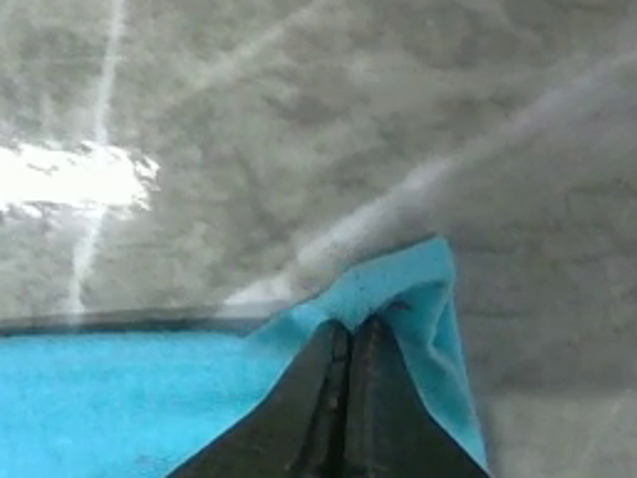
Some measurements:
Comparing the spot at (571, 434) and the spot at (152, 16), the more distant object is the spot at (571, 434).
Out of the spot at (546, 45) and the spot at (464, 437), closest to the camera is the spot at (546, 45).
Looking through the camera, the spot at (586, 45) is about 131 mm away.
The camera sees the spot at (363, 154) at a depth of 139 mm.
The spot at (63, 258) has a depth from the camera of 148 mm.
Measured point to point, the spot at (571, 434) and the spot at (363, 154) are 60 mm apart.
